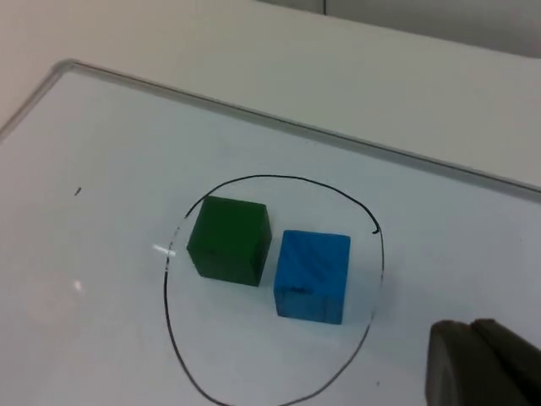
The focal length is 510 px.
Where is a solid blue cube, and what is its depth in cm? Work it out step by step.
Pixel: (310, 279)
Edges: (306, 318), (316, 233)
Apparent span = √((316 − 306)² + (318 − 233)²) = 86 px
Real span ≈ 6.6 cm
Distance = focal length × real span ÷ apparent span = 510 × 6.6 ÷ 86 = 39.1 cm
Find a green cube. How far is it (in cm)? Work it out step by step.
Pixel: (230, 238)
Edges: (222, 279), (237, 200)
Apparent span = √((237 − 222)² + (279 − 200)²) = 80 px
Real span ≈ 6.5 cm
Distance = focal length × real span ÷ apparent span = 510 × 6.5 ÷ 80 = 41.4 cm
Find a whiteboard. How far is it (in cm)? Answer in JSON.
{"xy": [106, 164], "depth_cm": 49.9}
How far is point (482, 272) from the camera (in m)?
0.404
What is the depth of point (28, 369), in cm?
39.7
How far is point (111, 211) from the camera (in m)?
0.469
